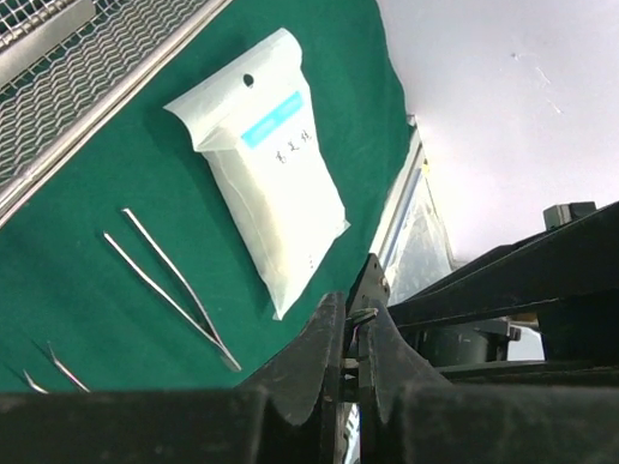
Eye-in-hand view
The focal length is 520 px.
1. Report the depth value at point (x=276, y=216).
Approx. 32.7 centimetres.
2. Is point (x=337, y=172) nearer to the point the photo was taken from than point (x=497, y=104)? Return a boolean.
True
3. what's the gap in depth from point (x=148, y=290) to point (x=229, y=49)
Approx. 5.4 centimetres.
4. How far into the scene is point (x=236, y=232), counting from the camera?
Approx. 34.8 centimetres.
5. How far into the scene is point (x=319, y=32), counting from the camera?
Approx. 43.6 centimetres.
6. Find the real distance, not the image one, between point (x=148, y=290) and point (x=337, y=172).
Approx. 23.2 centimetres.
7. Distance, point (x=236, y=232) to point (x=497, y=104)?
Approx. 39.5 centimetres.
